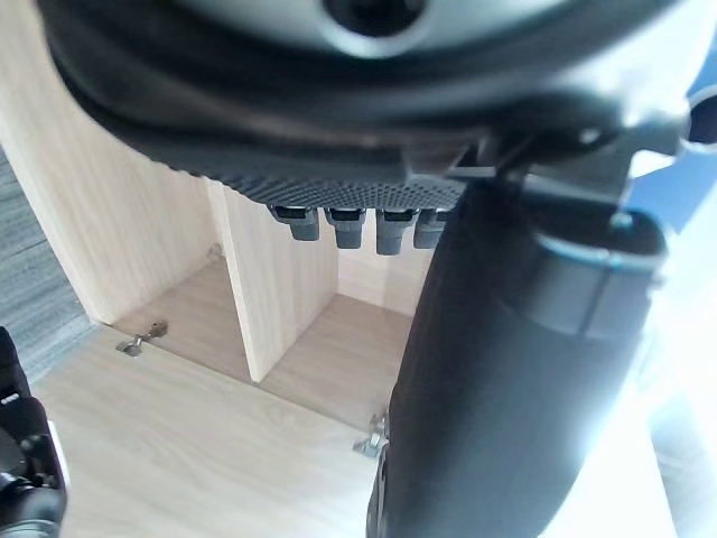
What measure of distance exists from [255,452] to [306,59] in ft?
2.079

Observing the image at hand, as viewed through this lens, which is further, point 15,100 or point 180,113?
point 15,100

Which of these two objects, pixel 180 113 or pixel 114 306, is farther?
pixel 114 306

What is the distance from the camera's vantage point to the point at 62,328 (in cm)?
71.5

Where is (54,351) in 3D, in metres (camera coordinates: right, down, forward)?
(-0.671, 0.135, 0.706)

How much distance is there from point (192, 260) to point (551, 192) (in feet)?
3.279

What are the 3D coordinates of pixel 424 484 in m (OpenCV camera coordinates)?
(0.009, 0.035, 0.060)

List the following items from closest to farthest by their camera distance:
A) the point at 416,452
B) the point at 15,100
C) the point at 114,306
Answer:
1. the point at 416,452
2. the point at 15,100
3. the point at 114,306

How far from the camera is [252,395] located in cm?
63.1

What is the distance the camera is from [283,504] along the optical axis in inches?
20.36

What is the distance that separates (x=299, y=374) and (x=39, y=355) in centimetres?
54.5

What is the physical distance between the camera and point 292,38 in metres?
0.039

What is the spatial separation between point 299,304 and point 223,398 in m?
0.226

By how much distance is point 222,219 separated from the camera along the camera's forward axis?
45.1 centimetres

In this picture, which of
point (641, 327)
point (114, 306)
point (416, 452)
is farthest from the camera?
point (114, 306)

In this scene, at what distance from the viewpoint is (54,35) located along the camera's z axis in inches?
1.57

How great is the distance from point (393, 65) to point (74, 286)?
915mm

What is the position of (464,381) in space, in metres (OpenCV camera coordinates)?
(0.014, 0.014, 0.051)

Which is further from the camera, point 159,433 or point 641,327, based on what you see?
point 159,433

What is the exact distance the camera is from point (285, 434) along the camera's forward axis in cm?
58.4

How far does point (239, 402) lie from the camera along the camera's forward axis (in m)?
0.619

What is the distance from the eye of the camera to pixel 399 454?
0.064m

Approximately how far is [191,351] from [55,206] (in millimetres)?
349
